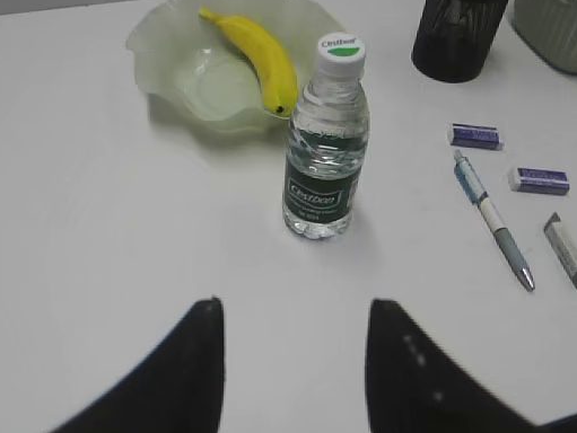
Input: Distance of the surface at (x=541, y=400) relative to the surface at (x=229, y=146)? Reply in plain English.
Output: Around 12.7 inches.
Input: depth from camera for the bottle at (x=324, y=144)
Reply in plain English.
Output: 14.7 inches, roughly.
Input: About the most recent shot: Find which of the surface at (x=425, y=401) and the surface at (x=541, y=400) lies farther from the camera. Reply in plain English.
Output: I think the surface at (x=541, y=400).
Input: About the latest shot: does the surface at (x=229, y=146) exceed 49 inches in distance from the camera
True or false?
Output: False.
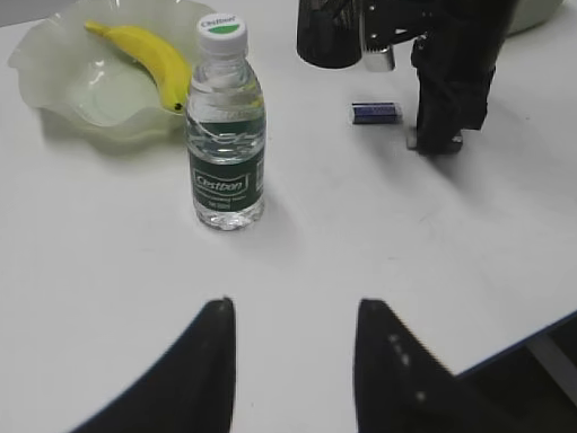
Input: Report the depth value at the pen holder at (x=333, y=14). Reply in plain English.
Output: Close to 22.0 inches.
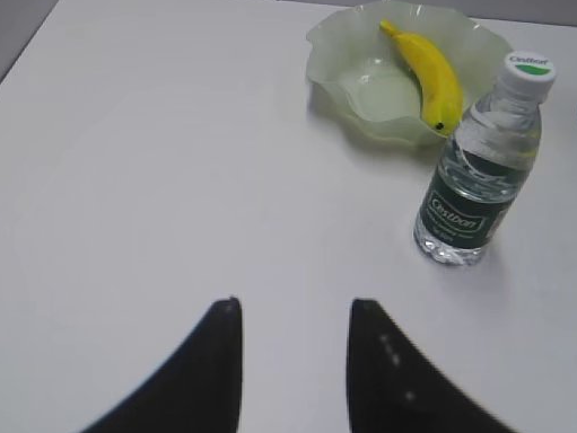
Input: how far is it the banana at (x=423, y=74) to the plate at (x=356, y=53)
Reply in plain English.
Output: They're about 3.1 inches apart.
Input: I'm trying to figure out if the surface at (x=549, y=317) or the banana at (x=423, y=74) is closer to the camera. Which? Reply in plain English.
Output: The surface at (x=549, y=317).
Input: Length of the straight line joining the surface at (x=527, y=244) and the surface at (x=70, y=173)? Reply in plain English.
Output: About 15.2 inches, straight-line.
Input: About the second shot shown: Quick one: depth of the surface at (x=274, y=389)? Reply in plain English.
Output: Its depth is about 14.5 inches.
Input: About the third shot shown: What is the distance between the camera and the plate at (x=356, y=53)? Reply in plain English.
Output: Close to 23.1 inches.
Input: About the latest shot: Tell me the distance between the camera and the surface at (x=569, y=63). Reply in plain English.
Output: Maybe 25.2 inches.
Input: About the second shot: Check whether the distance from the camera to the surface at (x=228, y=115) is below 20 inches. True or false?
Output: True.
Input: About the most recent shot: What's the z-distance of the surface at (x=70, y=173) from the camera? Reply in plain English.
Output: Maybe 18.6 inches.
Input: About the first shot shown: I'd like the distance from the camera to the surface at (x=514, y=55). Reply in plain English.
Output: I'd say 24.6 inches.
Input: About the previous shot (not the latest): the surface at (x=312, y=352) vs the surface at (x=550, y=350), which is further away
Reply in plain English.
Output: The surface at (x=550, y=350), by depth.
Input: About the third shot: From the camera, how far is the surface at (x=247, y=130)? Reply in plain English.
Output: Approximately 20.7 inches.
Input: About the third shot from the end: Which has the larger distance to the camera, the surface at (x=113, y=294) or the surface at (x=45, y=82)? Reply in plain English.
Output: That's the surface at (x=45, y=82).
